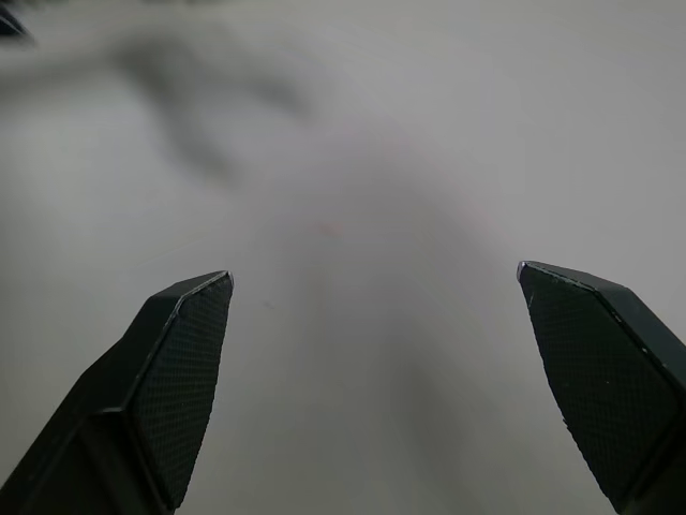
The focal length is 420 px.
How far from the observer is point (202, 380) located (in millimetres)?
80

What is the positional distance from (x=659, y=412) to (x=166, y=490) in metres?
0.073

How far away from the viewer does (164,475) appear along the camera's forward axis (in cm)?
6.4

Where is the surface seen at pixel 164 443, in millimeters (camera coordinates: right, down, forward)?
(-26, 28, 64)

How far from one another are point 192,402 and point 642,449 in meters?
0.072

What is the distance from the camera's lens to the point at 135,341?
65 mm

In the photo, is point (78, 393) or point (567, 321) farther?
point (567, 321)

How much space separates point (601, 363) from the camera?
0.229 feet

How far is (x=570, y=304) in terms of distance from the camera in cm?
7.9

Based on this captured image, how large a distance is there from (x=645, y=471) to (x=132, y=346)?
0.078m

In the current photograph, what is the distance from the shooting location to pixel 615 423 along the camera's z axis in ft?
0.219

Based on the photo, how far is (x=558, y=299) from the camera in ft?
0.274

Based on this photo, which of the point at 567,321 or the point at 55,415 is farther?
the point at 567,321

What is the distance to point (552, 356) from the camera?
0.086m

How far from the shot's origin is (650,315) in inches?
2.65

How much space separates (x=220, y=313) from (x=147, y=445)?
1.48 inches

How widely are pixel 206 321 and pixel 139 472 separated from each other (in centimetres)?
3.0

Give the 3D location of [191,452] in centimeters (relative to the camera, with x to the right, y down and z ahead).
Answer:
(-2.6, 3.4, 7.4)

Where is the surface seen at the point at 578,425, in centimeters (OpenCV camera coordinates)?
(4.4, 3.1, 7.7)
